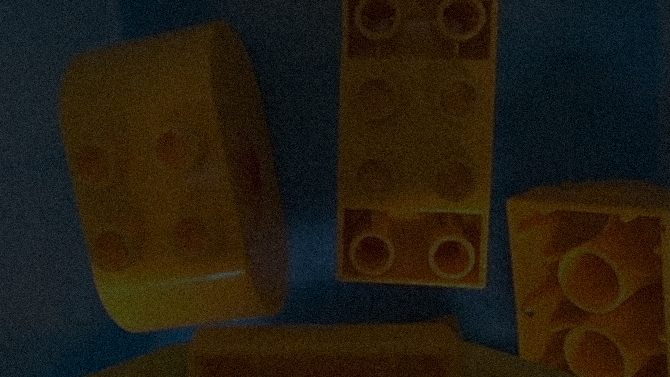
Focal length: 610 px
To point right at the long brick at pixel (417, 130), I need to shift two centimetres right and two centimetres up.
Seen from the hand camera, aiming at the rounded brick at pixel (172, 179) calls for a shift up.
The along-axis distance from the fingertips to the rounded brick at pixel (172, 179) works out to three centimetres.
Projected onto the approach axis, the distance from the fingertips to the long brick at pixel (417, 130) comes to four centimetres.
